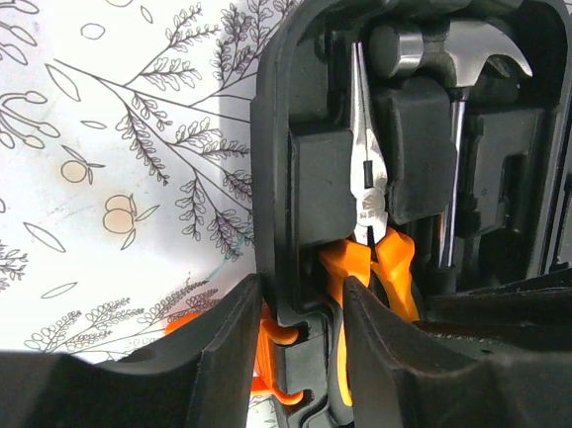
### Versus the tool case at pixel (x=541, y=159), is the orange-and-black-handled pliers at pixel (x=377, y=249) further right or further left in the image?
left

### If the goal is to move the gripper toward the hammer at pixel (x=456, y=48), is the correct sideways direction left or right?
right

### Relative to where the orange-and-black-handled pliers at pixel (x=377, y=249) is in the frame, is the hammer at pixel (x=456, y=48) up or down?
up

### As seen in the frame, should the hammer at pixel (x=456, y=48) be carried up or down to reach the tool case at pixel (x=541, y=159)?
down

